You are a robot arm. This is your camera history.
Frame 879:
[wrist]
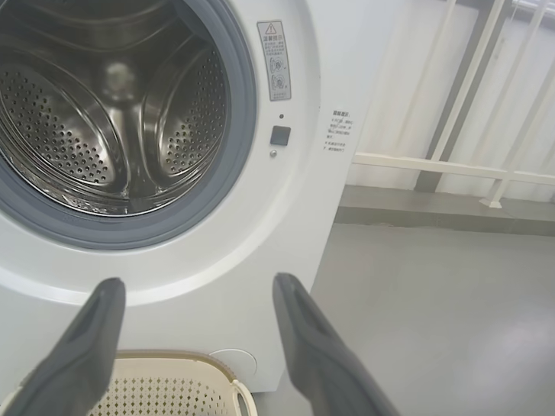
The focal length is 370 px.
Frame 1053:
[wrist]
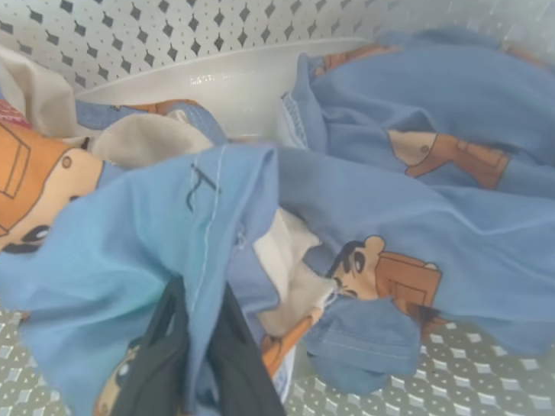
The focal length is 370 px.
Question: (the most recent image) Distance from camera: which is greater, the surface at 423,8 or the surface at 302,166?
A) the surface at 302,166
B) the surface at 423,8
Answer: B

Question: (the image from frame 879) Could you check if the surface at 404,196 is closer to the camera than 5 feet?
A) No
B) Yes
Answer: A

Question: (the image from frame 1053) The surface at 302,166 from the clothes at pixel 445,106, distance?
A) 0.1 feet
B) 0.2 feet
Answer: B

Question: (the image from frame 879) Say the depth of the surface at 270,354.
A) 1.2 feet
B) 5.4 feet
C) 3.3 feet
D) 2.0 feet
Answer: D

